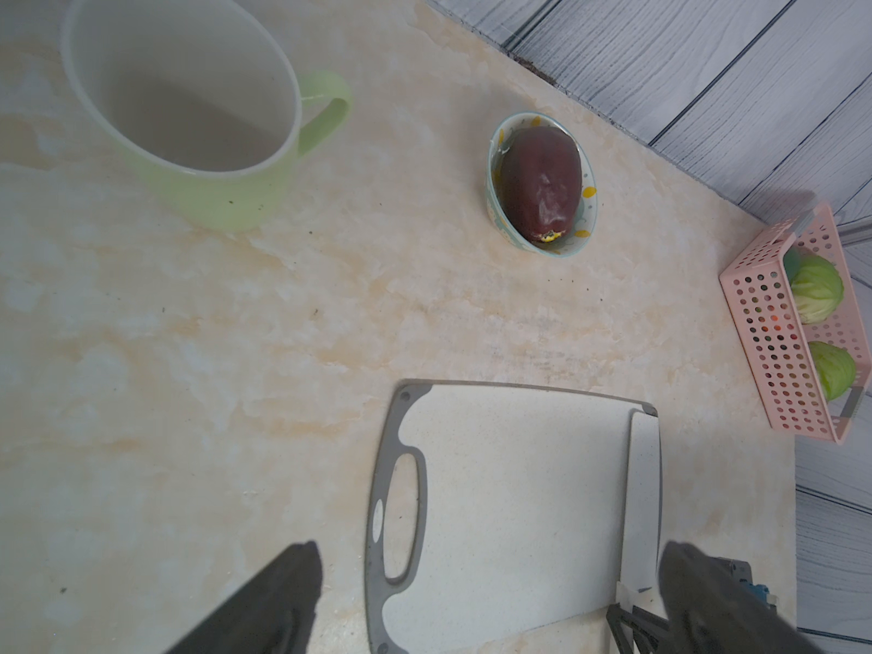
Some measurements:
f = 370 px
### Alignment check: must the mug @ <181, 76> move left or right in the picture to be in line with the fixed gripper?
Right.

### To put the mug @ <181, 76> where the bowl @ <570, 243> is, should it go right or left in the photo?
Right.

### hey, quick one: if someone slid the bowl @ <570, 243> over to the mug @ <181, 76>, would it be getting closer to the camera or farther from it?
Closer.

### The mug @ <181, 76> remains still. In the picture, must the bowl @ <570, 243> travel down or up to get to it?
Up.

